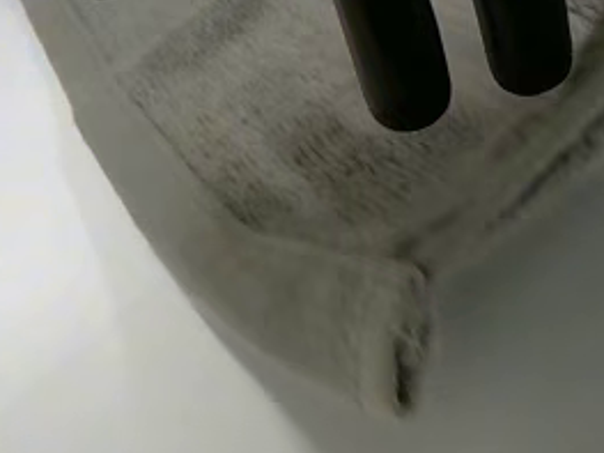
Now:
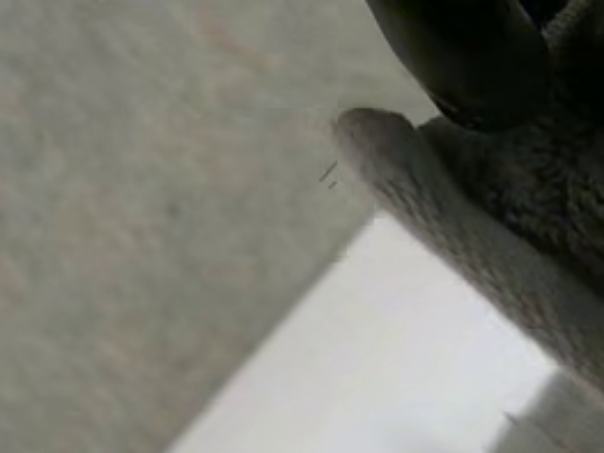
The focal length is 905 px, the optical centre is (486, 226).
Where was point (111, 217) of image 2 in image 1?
out of view
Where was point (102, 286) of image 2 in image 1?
out of view
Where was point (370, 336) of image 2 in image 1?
out of view
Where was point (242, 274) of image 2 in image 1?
out of view
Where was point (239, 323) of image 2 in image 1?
out of view
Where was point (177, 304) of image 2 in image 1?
out of view
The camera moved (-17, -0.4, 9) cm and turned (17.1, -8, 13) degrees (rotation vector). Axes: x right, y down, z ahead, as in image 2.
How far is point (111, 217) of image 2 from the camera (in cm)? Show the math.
Match in image 1: out of view, so can't triangulate
Depth ≈ 53.5 cm
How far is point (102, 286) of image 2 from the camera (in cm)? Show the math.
Match in image 1: out of view, so can't triangulate
Depth ≈ 53.6 cm
